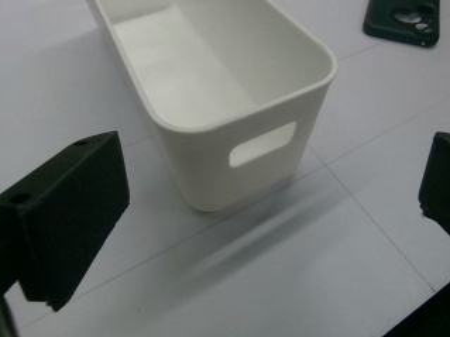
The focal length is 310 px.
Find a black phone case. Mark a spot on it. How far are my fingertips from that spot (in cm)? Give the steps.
Where the fingertips would meet: at (267, 156), depth ≈ 10.8 cm
Black phone case: at (402, 20), depth ≈ 32.9 cm
Ahead = object depth - fingertip depth = 32.9 - 10.8 = 22.1 cm
Right of the fingertips ≈ 15.6 cm
Down from the fingertips ≈ -15.7 cm
Straight-line distance = √(ahead² + right² + down²) = √(22.1² + 15.6² + (-15.7)²) = 31.3 cm
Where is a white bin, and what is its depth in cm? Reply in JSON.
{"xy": [230, 69], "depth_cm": 28.2}
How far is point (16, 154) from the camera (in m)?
0.23
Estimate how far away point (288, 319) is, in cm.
17.5
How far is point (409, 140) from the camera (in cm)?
25.1
